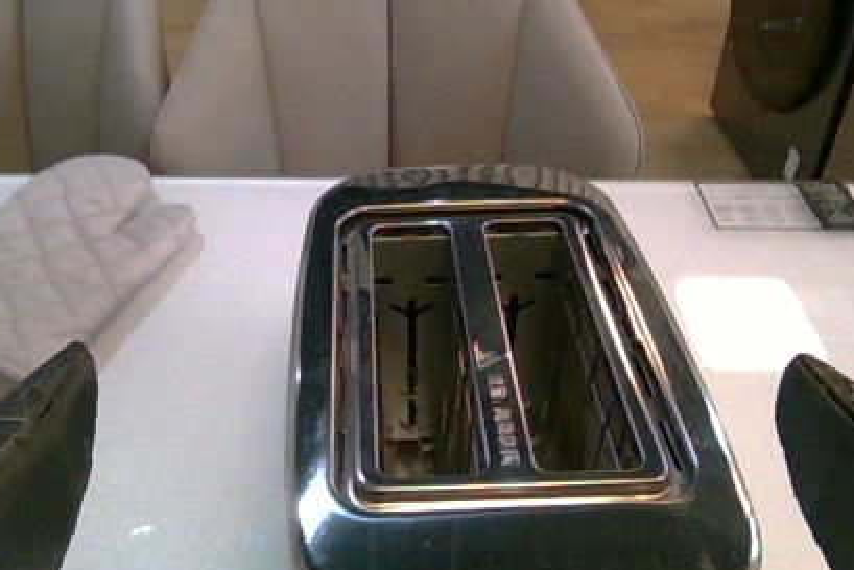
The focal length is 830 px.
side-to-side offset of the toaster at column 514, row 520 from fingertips About 0.037 m to the right, I think.
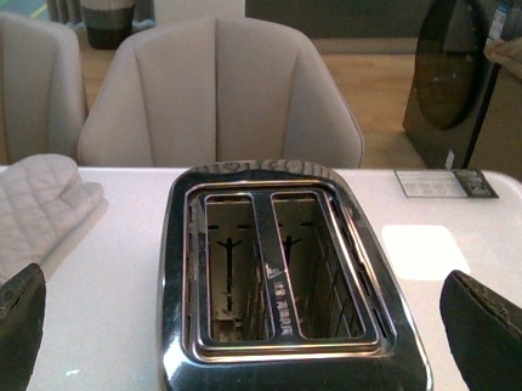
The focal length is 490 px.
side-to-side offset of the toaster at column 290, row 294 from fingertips About 0.046 m to the right, I think.
